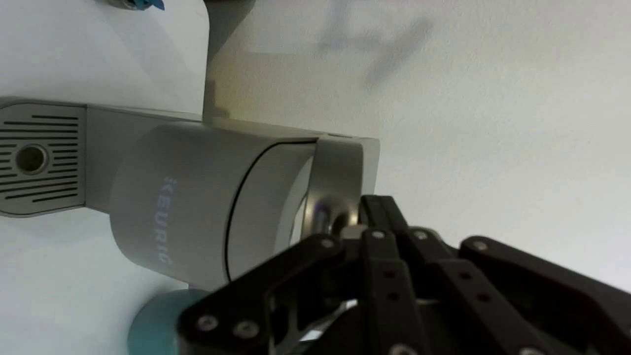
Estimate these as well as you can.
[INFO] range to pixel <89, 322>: 46.6 centimeters
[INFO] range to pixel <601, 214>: 60.2 centimeters
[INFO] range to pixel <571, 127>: 60.9 centimeters
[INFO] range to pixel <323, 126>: 77.4 centimeters
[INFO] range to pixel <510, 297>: 11.1 centimeters
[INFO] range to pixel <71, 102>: 37.4 centimeters
